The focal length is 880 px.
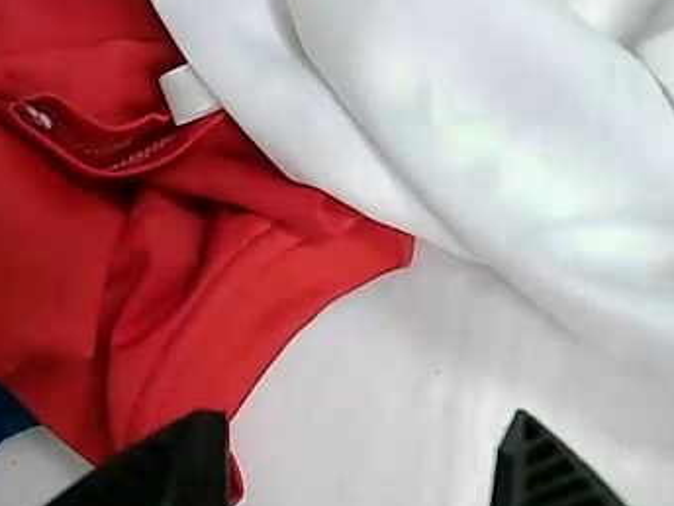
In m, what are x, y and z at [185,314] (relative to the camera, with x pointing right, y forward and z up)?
(-0.041, 0.237, -0.017)

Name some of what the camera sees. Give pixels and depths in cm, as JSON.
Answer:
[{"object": "white shirt", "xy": [565, 120], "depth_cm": 25.0}]

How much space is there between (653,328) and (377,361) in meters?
0.075

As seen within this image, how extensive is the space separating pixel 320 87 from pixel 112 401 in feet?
0.350

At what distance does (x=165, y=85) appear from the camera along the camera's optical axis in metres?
0.254

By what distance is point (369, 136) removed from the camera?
0.256m

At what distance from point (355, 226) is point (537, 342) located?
2.36 inches

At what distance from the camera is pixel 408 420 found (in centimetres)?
25.5

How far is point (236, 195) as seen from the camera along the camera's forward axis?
24.8cm

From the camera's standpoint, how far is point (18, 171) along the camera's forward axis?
0.244 meters

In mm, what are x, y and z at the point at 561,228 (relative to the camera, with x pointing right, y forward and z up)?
(61, 249, 6)

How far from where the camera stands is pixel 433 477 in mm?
253

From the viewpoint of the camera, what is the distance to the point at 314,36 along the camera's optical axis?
0.260m

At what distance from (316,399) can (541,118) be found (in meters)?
0.101

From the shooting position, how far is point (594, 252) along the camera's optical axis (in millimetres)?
248
